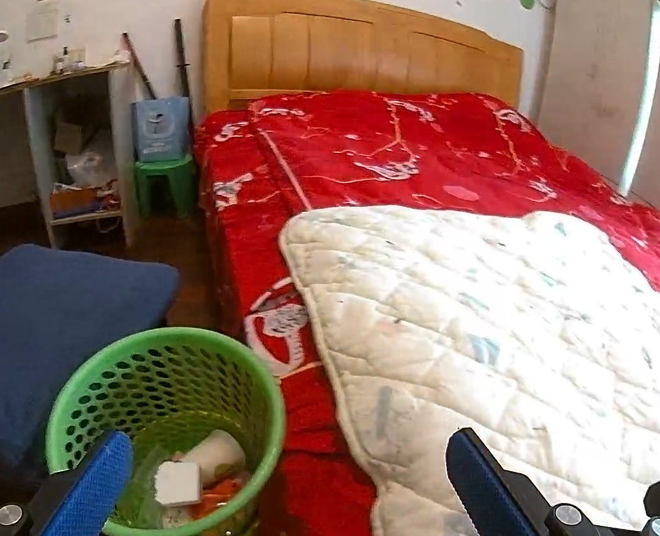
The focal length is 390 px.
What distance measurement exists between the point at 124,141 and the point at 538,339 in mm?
1551

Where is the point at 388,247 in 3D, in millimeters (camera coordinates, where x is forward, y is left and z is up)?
(548, -81, 29)

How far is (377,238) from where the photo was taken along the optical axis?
573 mm

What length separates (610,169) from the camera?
179.5 centimetres

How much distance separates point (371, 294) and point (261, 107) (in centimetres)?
129.9

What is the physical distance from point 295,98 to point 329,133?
0.468 metres

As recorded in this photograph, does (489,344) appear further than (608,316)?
No

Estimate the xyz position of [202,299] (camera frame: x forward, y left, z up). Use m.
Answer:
(1.263, 0.424, -0.099)

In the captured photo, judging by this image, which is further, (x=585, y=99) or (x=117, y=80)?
(x=585, y=99)

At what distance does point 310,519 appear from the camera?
11.31 inches

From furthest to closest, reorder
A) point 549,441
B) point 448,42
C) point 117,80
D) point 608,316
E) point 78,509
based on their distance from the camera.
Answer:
1. point 448,42
2. point 117,80
3. point 608,316
4. point 549,441
5. point 78,509

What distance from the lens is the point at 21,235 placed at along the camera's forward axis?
4.939 ft

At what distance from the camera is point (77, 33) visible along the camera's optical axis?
1.318 metres

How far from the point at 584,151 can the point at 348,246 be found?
7.143 feet

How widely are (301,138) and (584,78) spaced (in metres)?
1.939

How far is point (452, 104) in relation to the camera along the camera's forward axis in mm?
1718

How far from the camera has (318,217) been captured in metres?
0.641

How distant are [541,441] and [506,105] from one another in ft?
6.352

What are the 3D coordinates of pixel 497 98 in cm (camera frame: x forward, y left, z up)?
(200.3, -98.8, 101.6)

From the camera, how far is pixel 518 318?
456mm

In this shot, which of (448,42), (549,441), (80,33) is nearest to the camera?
(549,441)

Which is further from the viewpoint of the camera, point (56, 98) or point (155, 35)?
point (155, 35)

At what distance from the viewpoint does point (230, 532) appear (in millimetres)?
393
